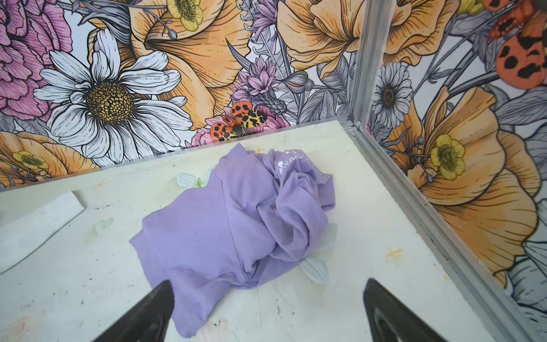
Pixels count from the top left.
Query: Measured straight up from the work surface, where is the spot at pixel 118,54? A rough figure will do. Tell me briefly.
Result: It's 20cm up.
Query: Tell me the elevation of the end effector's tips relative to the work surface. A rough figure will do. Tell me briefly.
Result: The drop is 17cm.
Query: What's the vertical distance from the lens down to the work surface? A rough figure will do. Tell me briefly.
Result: The camera is at 27cm.
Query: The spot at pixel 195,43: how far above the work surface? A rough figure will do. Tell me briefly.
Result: It's 19cm up.
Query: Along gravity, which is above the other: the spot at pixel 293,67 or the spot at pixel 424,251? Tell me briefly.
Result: The spot at pixel 293,67 is higher.
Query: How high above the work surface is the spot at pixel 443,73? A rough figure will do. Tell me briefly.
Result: Its height is 13cm.
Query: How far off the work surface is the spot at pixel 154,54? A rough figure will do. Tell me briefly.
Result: It's 19cm up.
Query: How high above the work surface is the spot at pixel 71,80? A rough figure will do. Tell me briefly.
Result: It's 18cm up.
